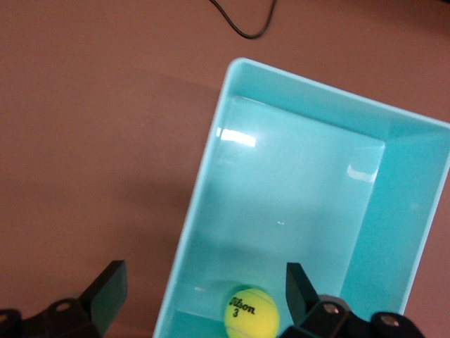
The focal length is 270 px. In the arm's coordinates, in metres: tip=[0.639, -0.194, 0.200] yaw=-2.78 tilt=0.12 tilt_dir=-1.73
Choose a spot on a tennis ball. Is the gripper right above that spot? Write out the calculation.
Tennis ball: at (252, 316)
Going straight down, the gripper lands at: (208, 213)
Gap right in the picture ~ 0.048 m
Gap up in the picture ~ -0.112 m
Picture right, in the arm's axes = (cos(yaw), sin(yaw)) = (cos(-2.78), sin(-2.78)) = (-0.935, -0.354)
Picture up, in the arm's axes = (-sin(yaw), cos(yaw)) = (0.354, -0.935)
Move = gap right * picture right + gap up * picture up = 0.048 * (-0.935, -0.354) + (-0.112) * (0.354, -0.935) = (-0.085, 0.088) m
New position = tip + move = (0.639, -0.194) + (-0.085, 0.088) = (0.554, -0.106) m
Length of the move = sqrt((-0.085)**2 + 0.088**2) = 0.122 m
Lined up (within 0.02 m)? 0.122 >= 0.02, so no
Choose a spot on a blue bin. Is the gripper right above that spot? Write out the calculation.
Blue bin: at (320, 176)
Going straight down, the gripper lands at: (208, 213)
Gap right in the picture ~ 0.152 m
Gap up in the picture ~ 0.046 m
Picture right, in the arm's axes = (cos(yaw), sin(yaw)) = (cos(-2.78), sin(-2.78)) = (-0.935, -0.354)
Picture up, in the arm's axes = (-sin(yaw), cos(yaw)) = (0.354, -0.935)
Move = gap right * picture right + gap up * picture up = 0.152 * (-0.935, -0.354) + 0.046 * (0.354, -0.935) = (-0.126, -0.097) m
New position = tip + move = (0.639, -0.194) + (-0.126, -0.097) = (0.513, -0.291) m
Length of the move = sqrt((-0.126)**2 + (-0.097)**2) = 0.159 m
Lined up (within 0.02 m)? 0.159 >= 0.02, so no
